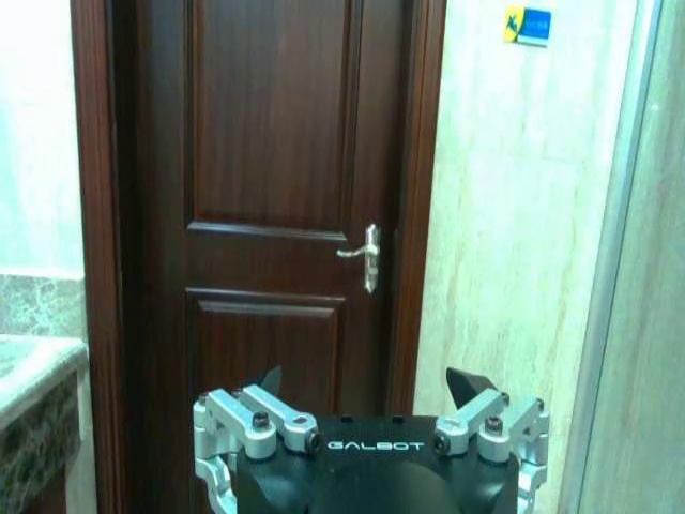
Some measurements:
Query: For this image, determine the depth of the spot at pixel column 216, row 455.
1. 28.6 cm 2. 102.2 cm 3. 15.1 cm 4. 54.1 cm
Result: 3. 15.1 cm
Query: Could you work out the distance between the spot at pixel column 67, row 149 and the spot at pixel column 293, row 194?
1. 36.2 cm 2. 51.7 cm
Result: 2. 51.7 cm
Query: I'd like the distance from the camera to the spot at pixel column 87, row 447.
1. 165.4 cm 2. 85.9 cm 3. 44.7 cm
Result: 2. 85.9 cm
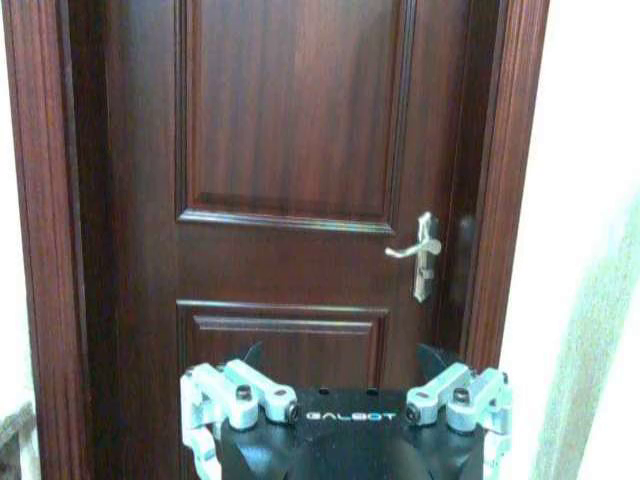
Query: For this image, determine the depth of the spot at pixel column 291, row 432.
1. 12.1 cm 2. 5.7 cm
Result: 1. 12.1 cm
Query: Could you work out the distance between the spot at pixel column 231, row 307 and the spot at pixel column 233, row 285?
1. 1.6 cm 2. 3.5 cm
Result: 2. 3.5 cm
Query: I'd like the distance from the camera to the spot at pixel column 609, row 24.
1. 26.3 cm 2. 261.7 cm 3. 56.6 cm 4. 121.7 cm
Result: 3. 56.6 cm
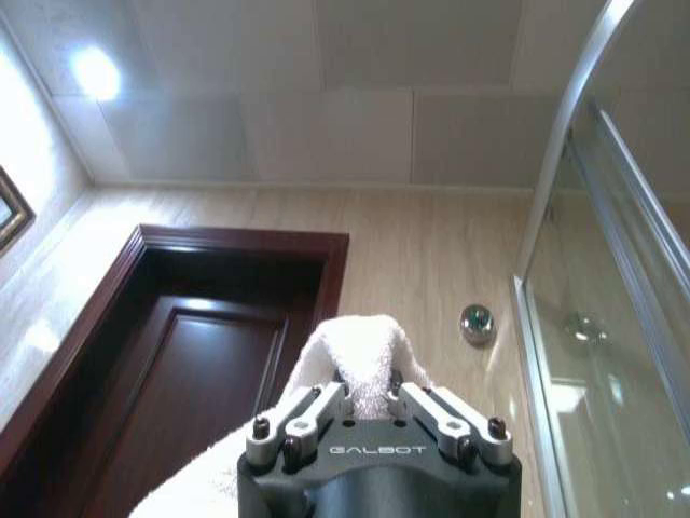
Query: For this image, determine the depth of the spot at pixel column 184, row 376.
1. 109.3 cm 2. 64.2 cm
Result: 1. 109.3 cm
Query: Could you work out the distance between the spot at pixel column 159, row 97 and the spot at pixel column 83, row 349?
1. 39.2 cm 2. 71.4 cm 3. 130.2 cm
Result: 2. 71.4 cm
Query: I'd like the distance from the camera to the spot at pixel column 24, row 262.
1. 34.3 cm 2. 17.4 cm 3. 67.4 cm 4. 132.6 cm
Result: 4. 132.6 cm
